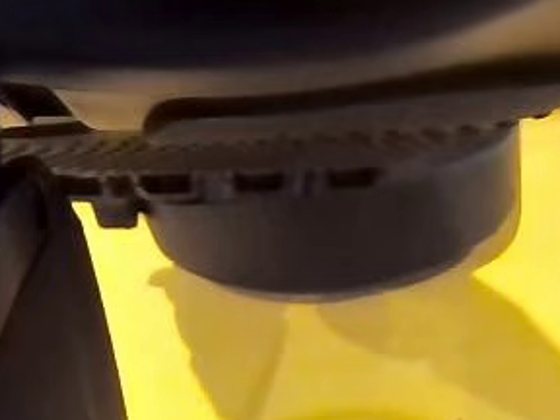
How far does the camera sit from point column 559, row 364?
That's 0.135 m.
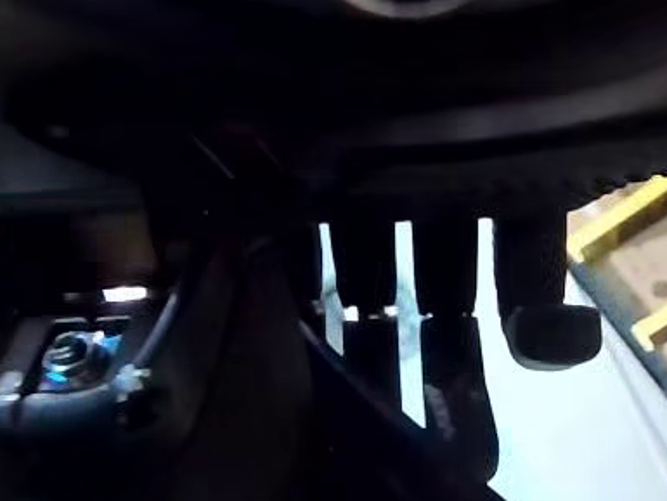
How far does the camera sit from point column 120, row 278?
That's 0.064 m.
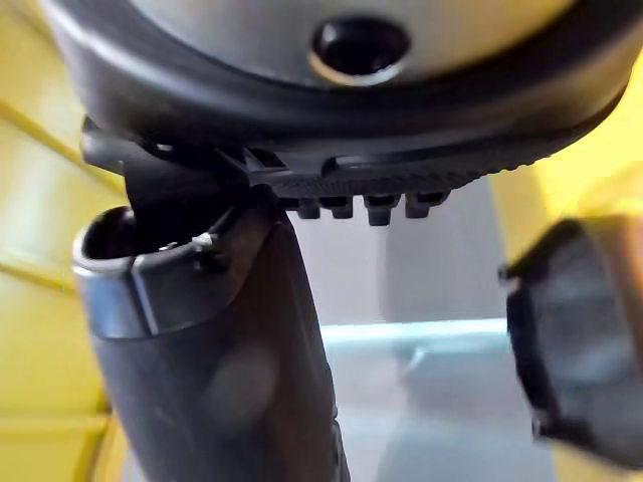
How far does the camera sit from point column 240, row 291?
That's 0.056 m.
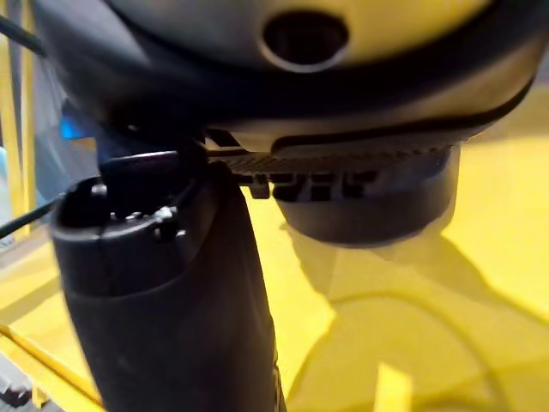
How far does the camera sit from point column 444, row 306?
That's 0.120 m.
